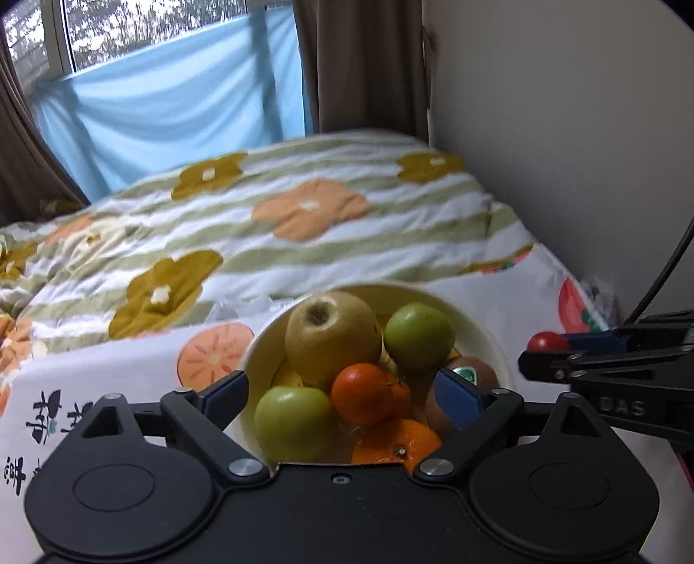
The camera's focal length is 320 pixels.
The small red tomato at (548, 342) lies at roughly 16.6 cm from the camera.
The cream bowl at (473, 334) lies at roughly 24.3 cm from the camera.
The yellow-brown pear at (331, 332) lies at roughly 21.4 cm from the camera.
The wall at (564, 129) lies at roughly 58.6 cm from the camera.
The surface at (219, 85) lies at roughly 111.8 cm from the camera.
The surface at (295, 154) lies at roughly 100.3 cm from the camera.
